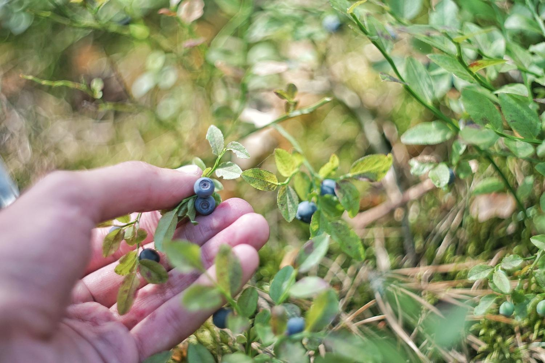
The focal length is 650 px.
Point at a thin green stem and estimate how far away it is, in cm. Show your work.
Pixel: (436, 111)
Edge pixels: (350, 14), (526, 218)
Apparent size = sqrt((526 - 350)^2 + (218 - 14)^2) = 269 px
Physical size ≈ 10.7 cm
Depth = focal length * physical size / apparent size = 650 * 10.7 / 269 = 25.9 cm
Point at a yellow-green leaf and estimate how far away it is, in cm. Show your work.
Pixel: (127, 293)
Edge pixels: (120, 314), (134, 272)
Apparent size = sqrt((134 - 120)^2 + (314 - 272)^2) = 44 px
Physical size ≈ 1.6 cm
Depth = focal length * physical size / apparent size = 650 * 1.6 / 44 = 23.6 cm
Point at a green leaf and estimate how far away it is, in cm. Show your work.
Pixel: (427, 134)
Edge pixels: (401, 137), (453, 130)
Apparent size = sqrt((453 - 401)^2 + (137 - 130)^2) = 52 px
Physical size ≈ 2.1 cm
Depth = focal length * physical size / apparent size = 650 * 2.1 / 52 = 26.2 cm
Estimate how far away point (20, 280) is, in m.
0.202
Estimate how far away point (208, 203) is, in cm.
24.8
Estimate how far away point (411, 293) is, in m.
0.293
